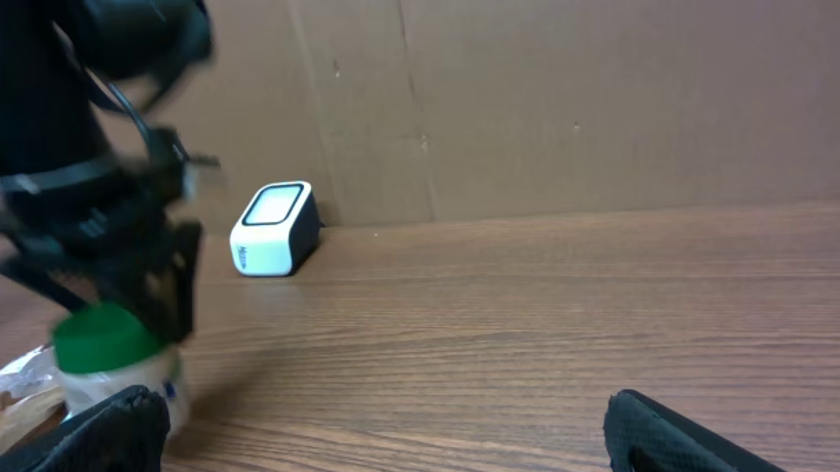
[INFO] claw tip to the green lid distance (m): 0.241
